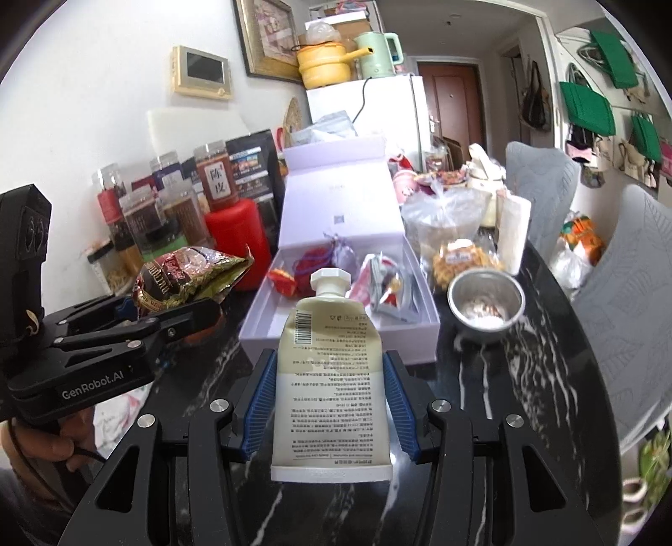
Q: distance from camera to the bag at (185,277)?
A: 13.7 centimeters
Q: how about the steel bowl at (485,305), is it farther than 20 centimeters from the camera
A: yes
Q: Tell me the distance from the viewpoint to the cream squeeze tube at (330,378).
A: 10.5 centimeters
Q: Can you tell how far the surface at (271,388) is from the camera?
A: 10.0 centimeters
